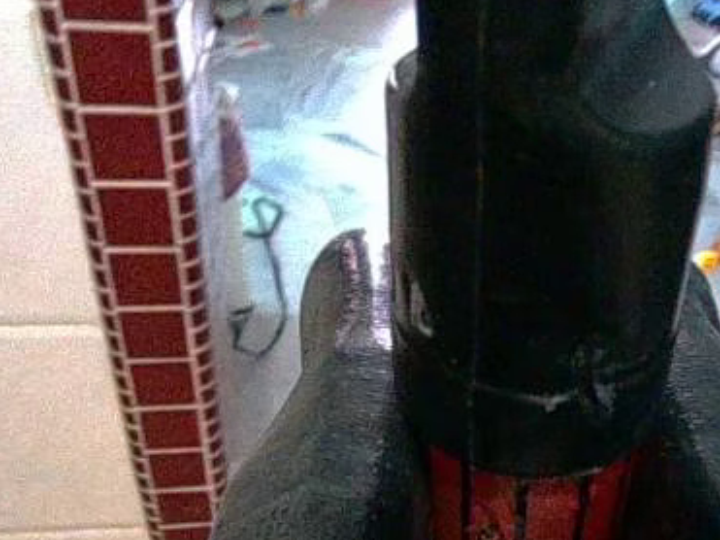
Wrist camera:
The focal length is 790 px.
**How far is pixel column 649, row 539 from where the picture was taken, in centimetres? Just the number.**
6.2

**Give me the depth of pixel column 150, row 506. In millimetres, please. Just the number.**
682

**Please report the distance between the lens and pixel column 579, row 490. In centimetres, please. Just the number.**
6.2

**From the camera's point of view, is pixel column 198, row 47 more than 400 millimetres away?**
Yes

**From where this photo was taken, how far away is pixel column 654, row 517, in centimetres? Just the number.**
6.1

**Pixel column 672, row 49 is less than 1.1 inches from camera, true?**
No

